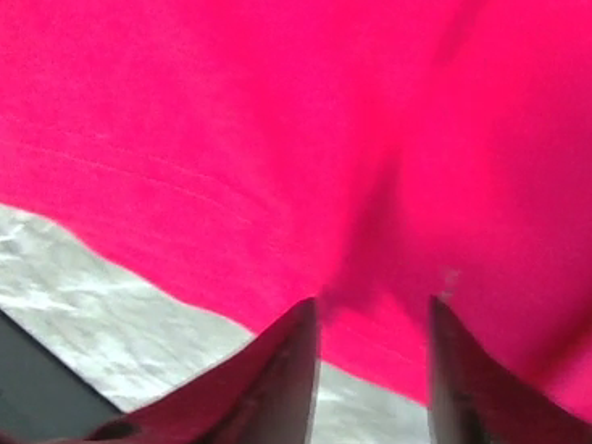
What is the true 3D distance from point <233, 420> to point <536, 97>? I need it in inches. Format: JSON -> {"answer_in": 3.6}
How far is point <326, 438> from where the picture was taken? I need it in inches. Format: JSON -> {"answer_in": 8.9}
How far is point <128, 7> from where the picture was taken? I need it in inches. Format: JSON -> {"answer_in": 5.7}
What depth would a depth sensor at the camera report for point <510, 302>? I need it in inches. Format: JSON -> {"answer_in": 6.4}
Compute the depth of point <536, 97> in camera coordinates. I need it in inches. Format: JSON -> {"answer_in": 5.1}
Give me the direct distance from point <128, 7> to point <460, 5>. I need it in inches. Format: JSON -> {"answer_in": 2.8}
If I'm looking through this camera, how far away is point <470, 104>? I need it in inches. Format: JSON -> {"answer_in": 5.3}
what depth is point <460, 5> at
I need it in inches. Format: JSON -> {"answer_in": 4.8}
